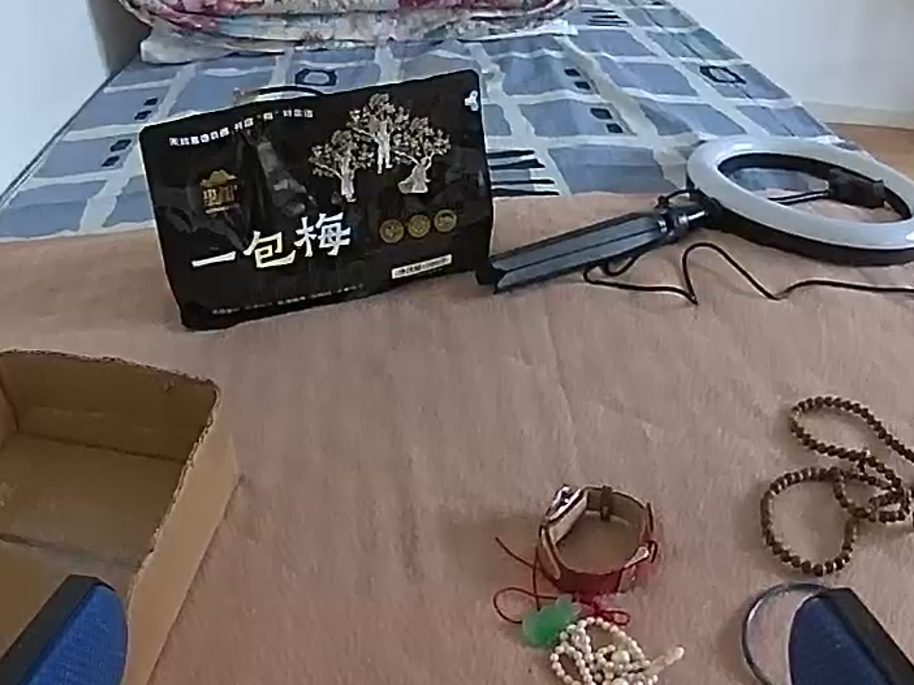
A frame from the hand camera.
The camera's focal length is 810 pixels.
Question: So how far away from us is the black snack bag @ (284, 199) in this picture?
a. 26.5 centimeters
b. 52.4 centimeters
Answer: b

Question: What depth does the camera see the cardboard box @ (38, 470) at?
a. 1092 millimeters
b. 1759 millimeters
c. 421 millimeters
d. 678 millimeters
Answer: c

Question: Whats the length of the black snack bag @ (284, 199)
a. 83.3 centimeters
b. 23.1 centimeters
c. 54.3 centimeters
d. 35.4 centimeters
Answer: b

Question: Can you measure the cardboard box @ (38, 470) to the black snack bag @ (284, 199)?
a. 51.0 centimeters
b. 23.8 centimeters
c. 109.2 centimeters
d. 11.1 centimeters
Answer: b

